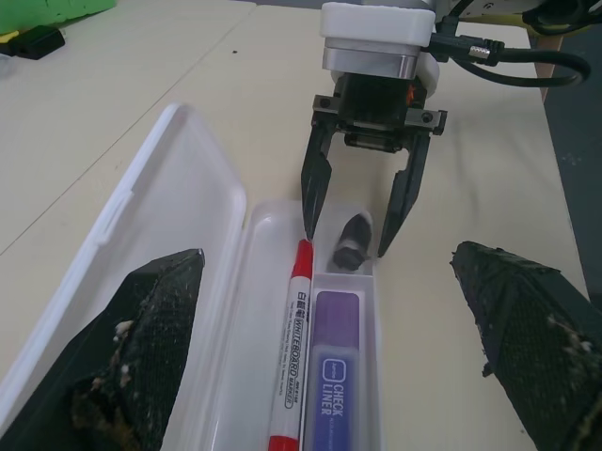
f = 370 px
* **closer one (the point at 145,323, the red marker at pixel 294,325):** The point at 145,323.
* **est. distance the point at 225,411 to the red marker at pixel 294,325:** 2.3 inches.
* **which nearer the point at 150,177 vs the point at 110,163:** The point at 150,177.
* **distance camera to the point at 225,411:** 7.7 inches.
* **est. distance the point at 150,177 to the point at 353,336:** 5.1 inches.
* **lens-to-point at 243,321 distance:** 8.9 inches.
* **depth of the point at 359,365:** 8.0 inches.
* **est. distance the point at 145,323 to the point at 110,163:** 13.2 inches.
